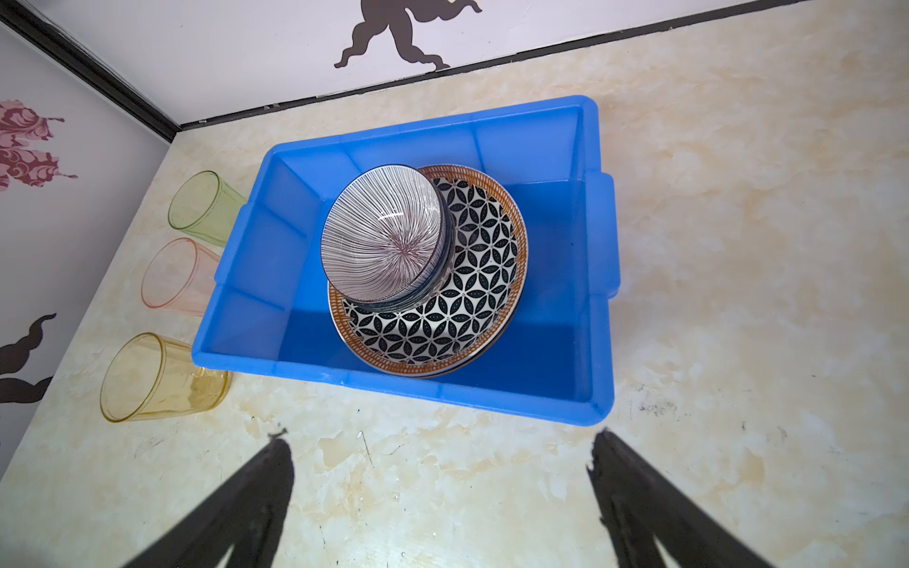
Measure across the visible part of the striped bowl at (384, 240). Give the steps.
True size ≈ 12.0 cm
Edges: (341, 192), (437, 290)
Apparent size = √((437 − 341)² + (290 − 192)²) = 137 px
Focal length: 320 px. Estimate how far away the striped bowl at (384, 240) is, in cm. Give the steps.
Depth = focal length × true size / apparent size = 320 × 12.0 / 137 = 28.0 cm
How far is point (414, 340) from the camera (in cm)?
30.4
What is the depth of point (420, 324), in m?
0.31
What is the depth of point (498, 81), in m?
0.44
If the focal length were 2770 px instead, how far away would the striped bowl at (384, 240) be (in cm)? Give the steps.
Depth = focal length × true size / apparent size = 2770 × 12.0 / 137 = 242.6 cm
